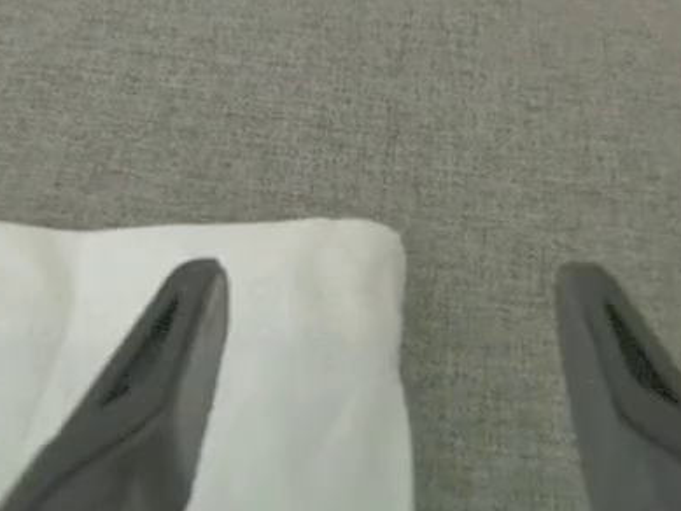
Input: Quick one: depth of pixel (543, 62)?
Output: Looks like 6.9 inches.
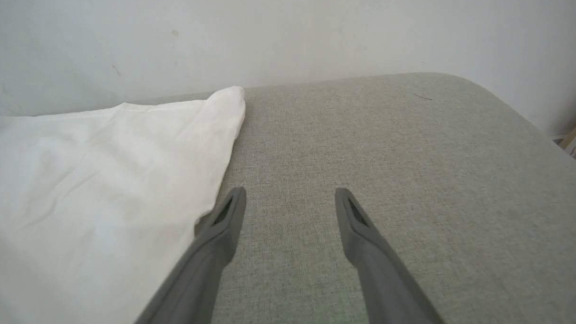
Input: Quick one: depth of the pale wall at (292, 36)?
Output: Looks like 15.5 inches.
